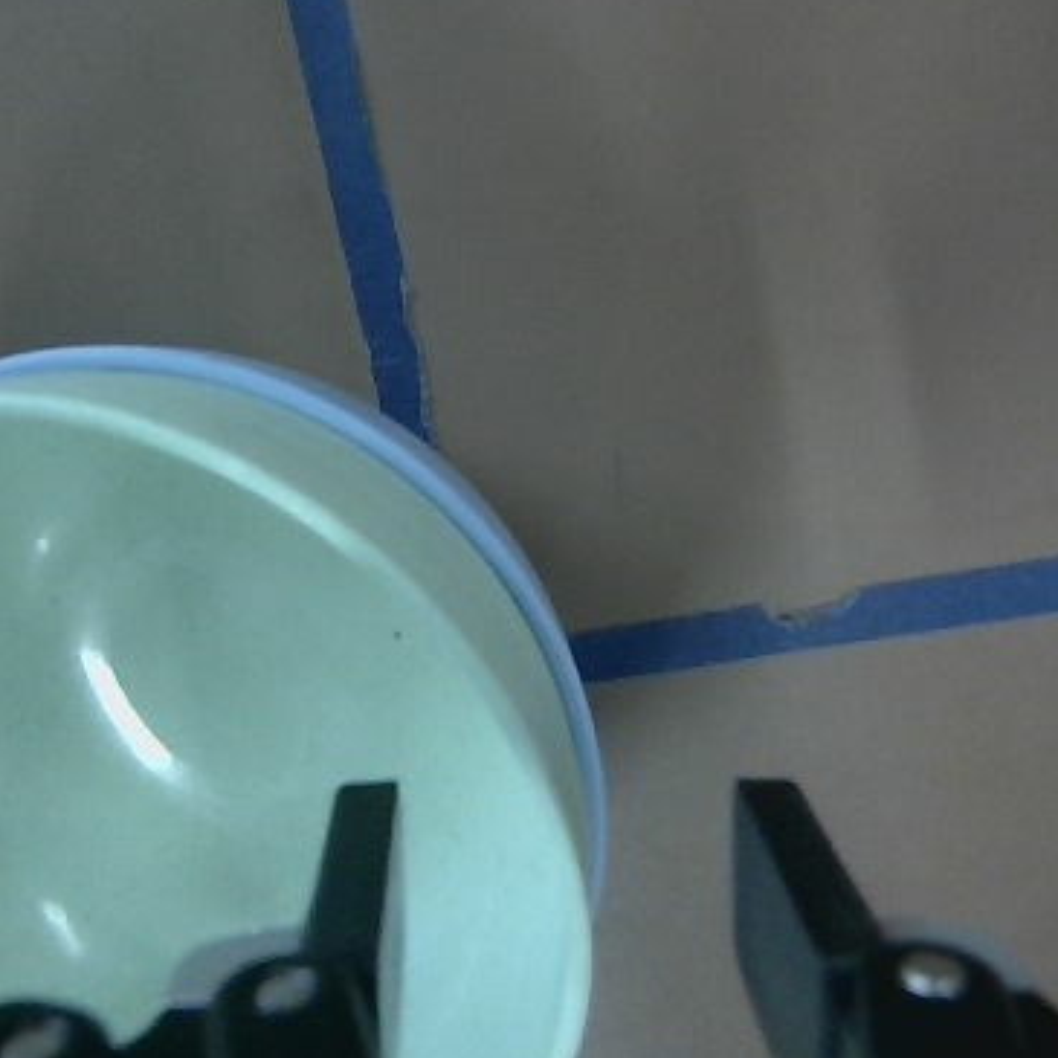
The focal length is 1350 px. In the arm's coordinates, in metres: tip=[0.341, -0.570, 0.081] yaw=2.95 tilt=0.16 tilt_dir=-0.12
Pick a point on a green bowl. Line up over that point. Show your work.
Green bowl: at (44, 650)
Going straight down, the gripper lands at: (580, 784)
Offset right in the image ≈ -0.097 m
Offset up in the image ≈ 0.003 m
Image right, in the arm's axes = (cos(yaw), sin(yaw)) = (cos(2.95), sin(2.95)) = (-0.982, 0.190)
Image up, in the arm's axes = (-sin(yaw), cos(yaw)) = (-0.190, -0.982)
Move = offset right × image right + offset up × image up = -0.097 × (-0.982, 0.190) + 0.003 × (-0.190, -0.982) = (0.095, -0.021) m
Target = tip + move = (0.341, -0.570) + (0.095, -0.021) = (0.436, -0.591) m
Distance to move = √(0.095² + (-0.021)²) = 0.097 m
Lined up before the move (within 0.02 m)? 0.097 ≥ 0.02, so no
